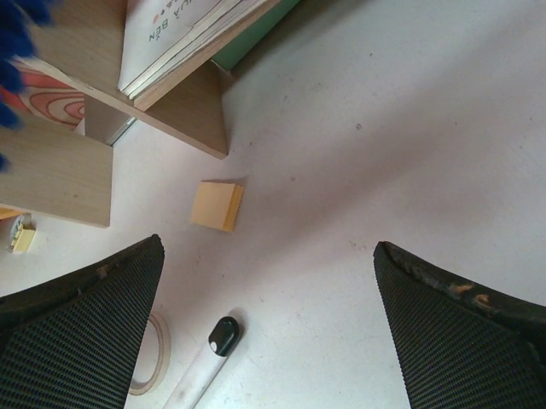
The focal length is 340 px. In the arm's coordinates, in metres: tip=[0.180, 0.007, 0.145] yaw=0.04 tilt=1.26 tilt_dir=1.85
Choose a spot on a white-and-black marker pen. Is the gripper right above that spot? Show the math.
White-and-black marker pen: at (210, 359)
Going straight down, the gripper lands at: (379, 277)
Gap right in the picture ~ -0.161 m
Gap up in the picture ~ -0.069 m
Picture right, in the arm's axes = (cos(yaw), sin(yaw)) = (cos(0.04), sin(0.04)) = (0.999, 0.040)
Picture up, in the arm's axes = (-sin(yaw), cos(yaw)) = (-0.040, 0.999)
Move = gap right * picture right + gap up * picture up = -0.161 * (0.999, 0.040) + (-0.069) * (-0.040, 0.999) = (-0.158, -0.075) m
Goal = tip + move = (0.180, 0.007) + (-0.158, -0.075) = (0.022, -0.068) m
Length of the move = sqrt((-0.158)**2 + (-0.075)**2) = 0.175 m
Lined up (within 0.02 m)? 0.175 >= 0.02, so no
